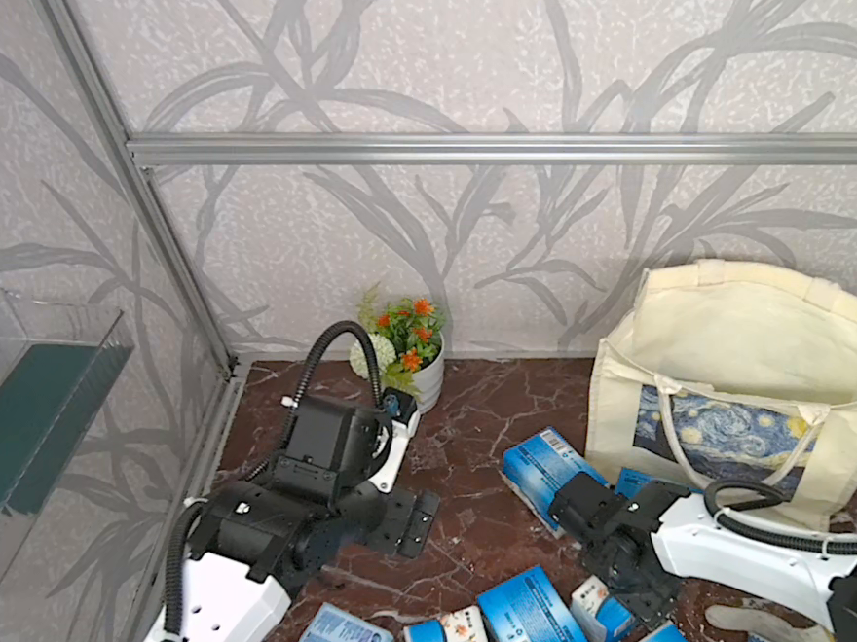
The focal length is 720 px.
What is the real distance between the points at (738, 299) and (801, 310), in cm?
8.4
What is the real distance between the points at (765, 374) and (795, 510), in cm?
19.9
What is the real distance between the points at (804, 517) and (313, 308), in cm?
83.7
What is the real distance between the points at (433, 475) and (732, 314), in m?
0.493
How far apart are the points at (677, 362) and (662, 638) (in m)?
0.401
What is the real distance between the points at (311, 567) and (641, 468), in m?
0.598
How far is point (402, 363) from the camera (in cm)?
105.3
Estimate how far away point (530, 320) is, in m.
1.216
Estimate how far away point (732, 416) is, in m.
0.917
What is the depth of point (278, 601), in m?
0.486
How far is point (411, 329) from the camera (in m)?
1.048
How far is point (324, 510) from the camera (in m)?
0.542
